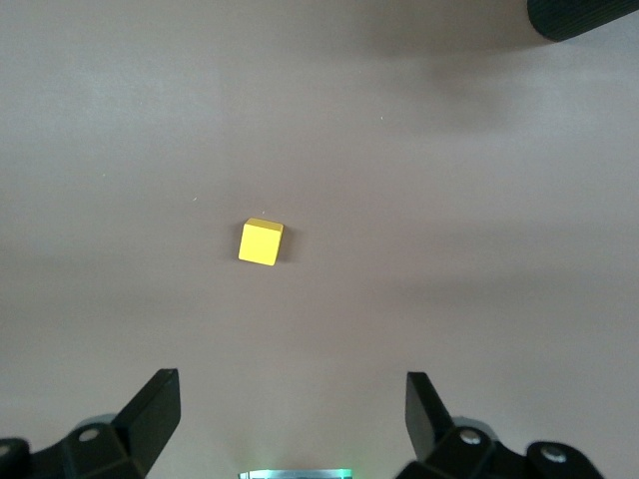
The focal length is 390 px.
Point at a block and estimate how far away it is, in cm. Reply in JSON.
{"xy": [260, 242], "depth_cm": 51.6}
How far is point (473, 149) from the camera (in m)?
0.54
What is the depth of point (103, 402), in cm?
62.9
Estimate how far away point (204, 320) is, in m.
0.60
